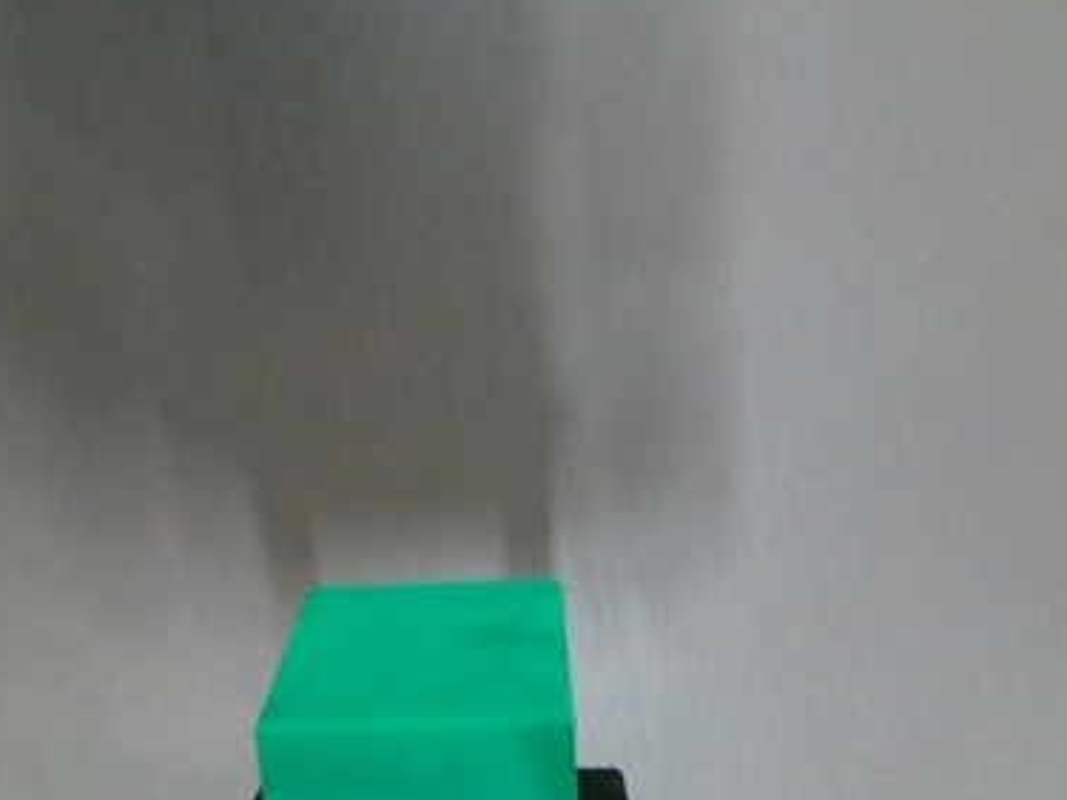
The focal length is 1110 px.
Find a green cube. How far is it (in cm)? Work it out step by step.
Position in the image: (416, 718)
Endpoints: (264, 784), (574, 773)
Size in the image = √((574 − 264)² + (784 − 773)²) = 310 px
Physical size ≈ 3.5 cm
Distance from the camera = focal length × physical size / size in the image = 1110 × 3.5 / 310 = 12.5 cm
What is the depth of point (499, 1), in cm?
18.5
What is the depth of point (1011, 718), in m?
0.21
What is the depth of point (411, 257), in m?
0.19
